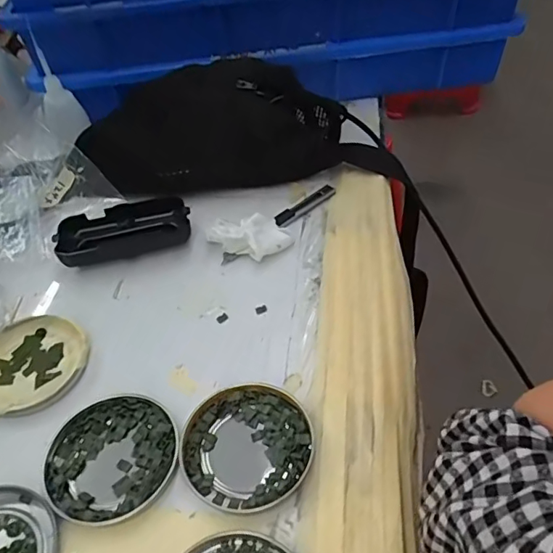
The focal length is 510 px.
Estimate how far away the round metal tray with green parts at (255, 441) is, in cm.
30.6
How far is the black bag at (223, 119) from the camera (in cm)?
47.6
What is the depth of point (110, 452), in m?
0.30
